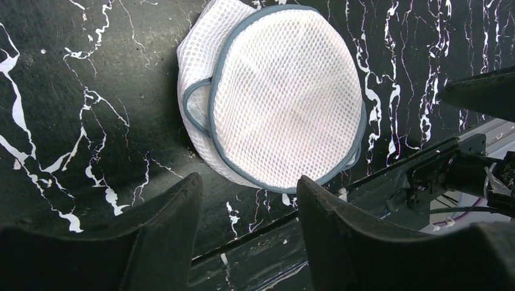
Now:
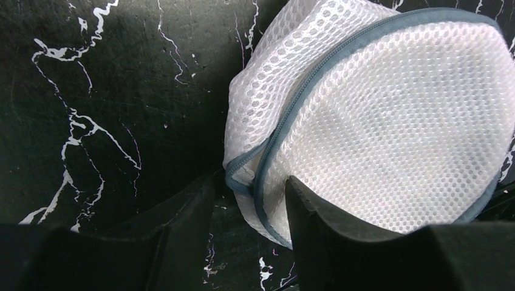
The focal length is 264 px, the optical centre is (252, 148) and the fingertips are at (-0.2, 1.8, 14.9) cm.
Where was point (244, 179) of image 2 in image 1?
[198, 117]
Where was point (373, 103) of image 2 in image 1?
[270, 61]
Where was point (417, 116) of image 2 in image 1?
[300, 71]
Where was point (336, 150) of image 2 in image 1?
[259, 98]
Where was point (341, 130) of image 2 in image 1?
[256, 81]
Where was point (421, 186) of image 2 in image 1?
[324, 122]
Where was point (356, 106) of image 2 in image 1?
[260, 62]
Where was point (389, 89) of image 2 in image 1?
[276, 52]
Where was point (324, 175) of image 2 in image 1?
[257, 119]
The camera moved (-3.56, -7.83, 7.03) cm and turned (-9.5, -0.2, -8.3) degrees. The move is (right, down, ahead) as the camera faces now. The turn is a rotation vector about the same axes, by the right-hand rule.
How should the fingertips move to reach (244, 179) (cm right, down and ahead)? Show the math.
Same point in image 1: (198, 117)
Lens distortion: small
With the camera's turn undone = (198, 117) rotated by (9.5, 0.2, 8.3) degrees = (205, 64)
Parallax in y = 64 − 179 = -115 px
Pixels from centre = 64 − 148 = -84 px
Depth = (focal length × move down − pixels from centre × move ahead) ÷ parallax = (264 × (-7.83) − (-84) × 7.03) ÷ (-115) = (-2067.12 − (-590.52)) ÷ (-115) = -1476.6 ÷ (-115) = 12.8 cm
Right of the camera = (x − centre x) × depth ÷ focal length = (244 − 252) × 12.8 ÷ 264 = -0.4 cm
Down from the camera = (y − centre y) × depth ÷ focal length = (179 − 148) × 12.8 ÷ 264 = 1.5 cm
From the fingertips = (right, down, depth) − fingertips = (-0.4, 1.5, 12.8) − (-0.2, 1.8, 14.9) = (-0.2, -0.3, -2.1) cm
Would closing now pinch that exact spot? maybe
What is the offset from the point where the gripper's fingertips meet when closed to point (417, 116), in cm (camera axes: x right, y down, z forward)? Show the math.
Same point in image 1: (300, 71)
Lens distortion: small
With the camera's turn undone = (300, 71) rotated by (9.5, 0.2, 8.3) degrees = (319, 29)
Parallax in x = 319 − 417 = -98 px
Pixels from centre = 319 − 252 = 67 px
Depth = (focal length × move right − pixels from centre × move ahead) ÷ parallax = (264 × (-3.56) − 67 × 7.03) ÷ (-98) = (-939.84 − 471.01) ÷ (-98) = -1410.85 ÷ (-98) = 14.4 cm
Right of the camera = (x − centre x) × depth ÷ focal length = (417 − 252) × 14.4 ÷ 264 = 9.0 cm
Down from the camera = (y − centre y) × depth ÷ focal length = (116 − 148) × 14.4 ÷ 264 = -1.7 cm
From the fingertips = (right, down, depth) − fingertips = (9.0, -1.7, 14.4) − (-0.2, 1.8, 14.9) = (9.2, -3.5, -0.5) cm
Would closing now pinch that exact spot? no
